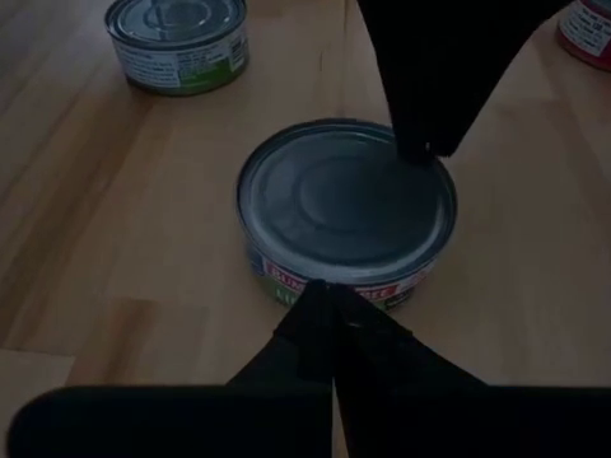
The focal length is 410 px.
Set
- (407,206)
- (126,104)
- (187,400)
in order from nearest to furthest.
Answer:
(187,400)
(407,206)
(126,104)

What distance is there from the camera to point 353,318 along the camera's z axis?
0.082 m

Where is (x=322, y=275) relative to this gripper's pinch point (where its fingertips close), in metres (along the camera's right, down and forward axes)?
(-0.003, -0.005, 0.021)

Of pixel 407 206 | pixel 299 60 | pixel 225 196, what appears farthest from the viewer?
pixel 299 60

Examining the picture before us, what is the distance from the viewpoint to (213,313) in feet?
0.533

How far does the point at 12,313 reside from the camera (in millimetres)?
160

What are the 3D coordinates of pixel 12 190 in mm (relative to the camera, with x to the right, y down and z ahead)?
(-146, -19, 201)

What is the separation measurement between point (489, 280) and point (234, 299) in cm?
10.6

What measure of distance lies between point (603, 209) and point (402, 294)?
12.5 cm

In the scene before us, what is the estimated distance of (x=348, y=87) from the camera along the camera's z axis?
10.13 inches

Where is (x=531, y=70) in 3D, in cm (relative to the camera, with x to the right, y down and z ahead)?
(14.8, -10.4, 27.2)

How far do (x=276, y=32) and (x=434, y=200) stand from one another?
21.2 centimetres

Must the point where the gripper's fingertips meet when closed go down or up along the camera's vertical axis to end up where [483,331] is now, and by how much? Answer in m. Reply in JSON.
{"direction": "down", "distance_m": 0.020}

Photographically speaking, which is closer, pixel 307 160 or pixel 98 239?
pixel 307 160

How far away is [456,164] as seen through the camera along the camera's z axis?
0.710 ft

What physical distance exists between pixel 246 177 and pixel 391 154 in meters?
0.054

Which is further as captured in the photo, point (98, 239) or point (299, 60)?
point (299, 60)

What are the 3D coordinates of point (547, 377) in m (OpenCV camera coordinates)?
(0.088, 0.054, 0.149)

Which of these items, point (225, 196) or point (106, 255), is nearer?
point (106, 255)

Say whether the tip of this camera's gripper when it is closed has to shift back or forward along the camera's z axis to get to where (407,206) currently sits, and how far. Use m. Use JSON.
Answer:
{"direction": "forward", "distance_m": 0.034}

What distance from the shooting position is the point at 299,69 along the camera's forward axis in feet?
0.882

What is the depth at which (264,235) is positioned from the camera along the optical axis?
13.7 cm

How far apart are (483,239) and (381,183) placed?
6.9 centimetres

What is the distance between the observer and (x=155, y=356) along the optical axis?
151mm

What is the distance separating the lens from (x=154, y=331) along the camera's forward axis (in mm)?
157

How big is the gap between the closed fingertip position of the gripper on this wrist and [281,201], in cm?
4.8

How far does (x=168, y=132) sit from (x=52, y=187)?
65 millimetres
